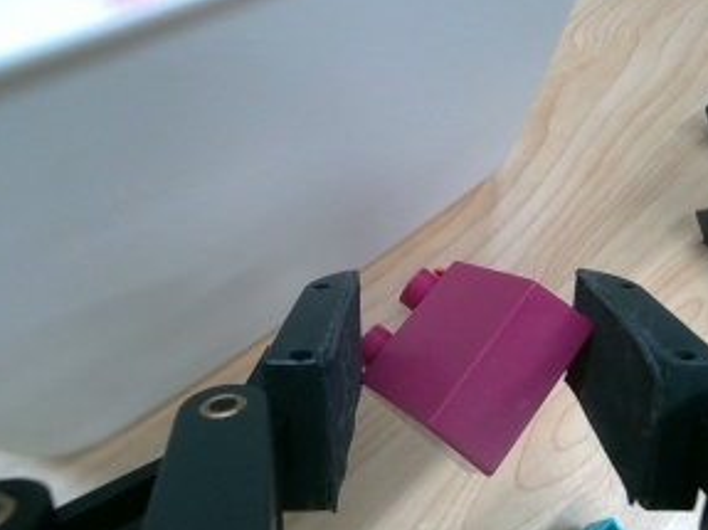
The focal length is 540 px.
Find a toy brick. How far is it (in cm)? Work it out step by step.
Position in the image: (472, 358)
Endpoints: (419, 423), (521, 278)
Size in pixels = √((521 - 419)² + (423 - 278)²) = 177 px
Physical size ≈ 3.0 cm
Distance from the camera = focal length · physical size / size in pixels = 540 · 3.0 / 177 = 9.2 cm
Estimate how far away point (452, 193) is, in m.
0.229
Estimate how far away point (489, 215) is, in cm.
25.6
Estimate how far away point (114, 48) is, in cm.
7.8
